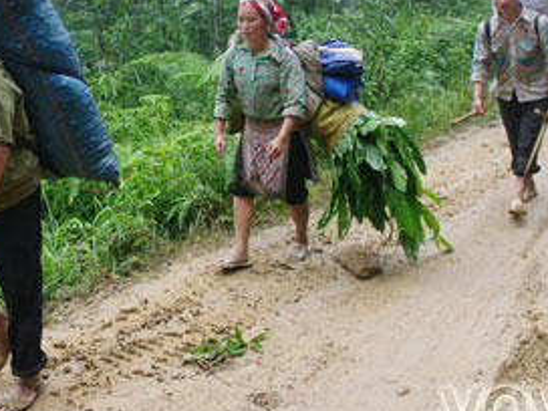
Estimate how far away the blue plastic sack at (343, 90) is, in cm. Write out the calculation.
Edges: (323, 85), (363, 85)
Actual span ≈ 24.5 cm
Span in the image = 363 − 323 = 40 px
Focal length ≈ 680 px
Depth = focal length × actual span / span in the image = 680 × 24.5 / 40 = 416.5 cm
